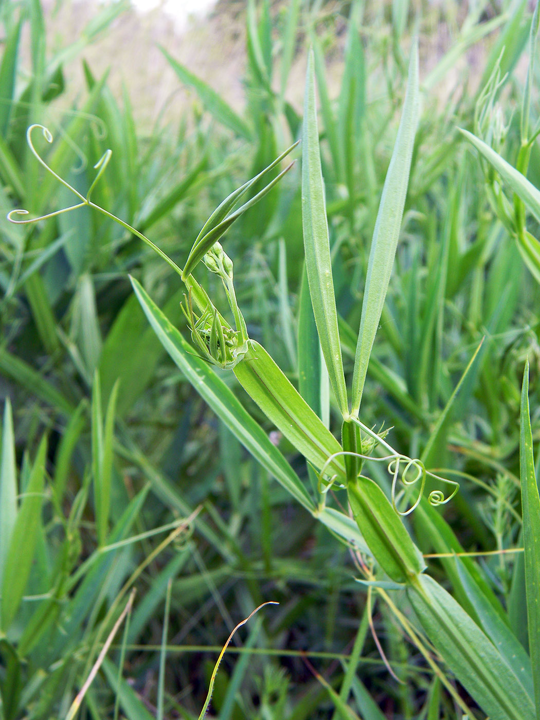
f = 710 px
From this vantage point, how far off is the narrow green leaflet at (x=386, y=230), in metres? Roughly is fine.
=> 0.19 metres
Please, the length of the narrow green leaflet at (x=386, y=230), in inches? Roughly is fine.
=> 4 inches
